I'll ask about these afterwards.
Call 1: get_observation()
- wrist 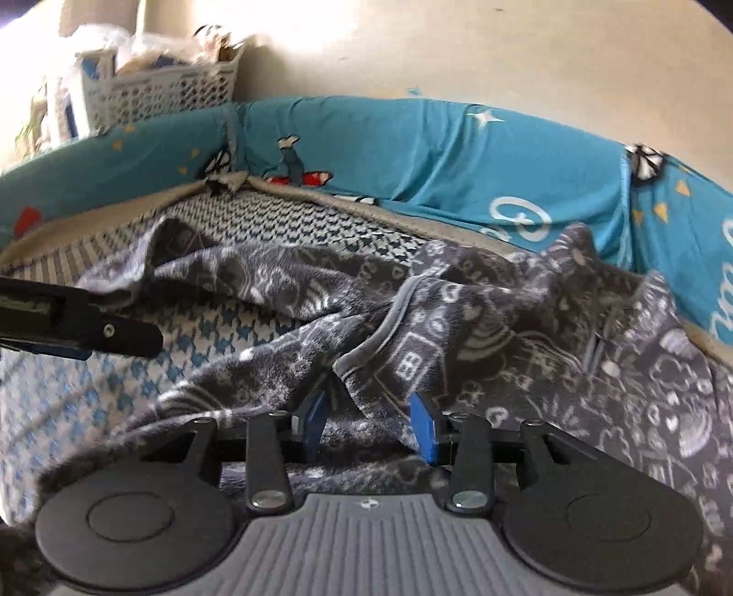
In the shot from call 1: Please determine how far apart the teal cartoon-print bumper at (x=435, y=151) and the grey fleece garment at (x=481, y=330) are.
11.7 inches.

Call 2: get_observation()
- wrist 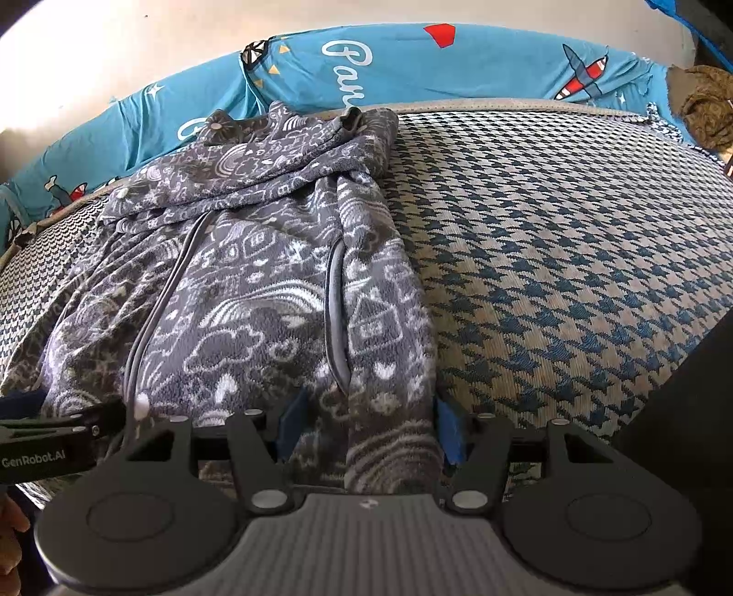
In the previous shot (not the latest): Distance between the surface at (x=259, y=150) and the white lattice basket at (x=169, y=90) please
10.3 inches.

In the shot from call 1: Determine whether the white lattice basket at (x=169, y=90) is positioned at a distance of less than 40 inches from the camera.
Yes.

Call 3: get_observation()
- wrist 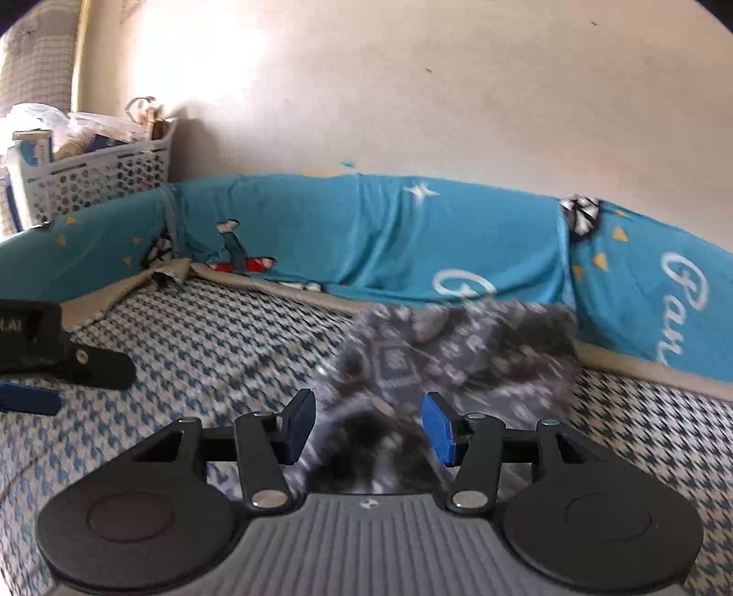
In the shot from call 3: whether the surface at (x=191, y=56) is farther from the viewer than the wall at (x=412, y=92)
Yes.

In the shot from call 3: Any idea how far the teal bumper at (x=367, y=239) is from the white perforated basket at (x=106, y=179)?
21.7 inches.

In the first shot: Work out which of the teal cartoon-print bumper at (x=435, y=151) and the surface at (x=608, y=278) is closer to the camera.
The surface at (x=608, y=278).

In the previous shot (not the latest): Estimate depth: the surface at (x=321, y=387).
6.2 inches.

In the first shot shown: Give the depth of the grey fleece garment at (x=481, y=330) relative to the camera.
7.6 inches.

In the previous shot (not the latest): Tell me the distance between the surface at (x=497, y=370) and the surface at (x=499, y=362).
0.2 inches.

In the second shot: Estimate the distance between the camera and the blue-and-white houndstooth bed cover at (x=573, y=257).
8.3 inches.

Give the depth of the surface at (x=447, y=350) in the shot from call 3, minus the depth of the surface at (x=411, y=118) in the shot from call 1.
-5.9 inches.

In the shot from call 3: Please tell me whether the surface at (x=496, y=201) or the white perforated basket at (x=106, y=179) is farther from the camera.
The white perforated basket at (x=106, y=179).

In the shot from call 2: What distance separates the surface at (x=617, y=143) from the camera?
14.2 inches.

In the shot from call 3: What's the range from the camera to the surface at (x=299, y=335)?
15.2 inches.

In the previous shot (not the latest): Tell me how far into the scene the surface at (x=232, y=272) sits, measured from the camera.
9.0 inches.

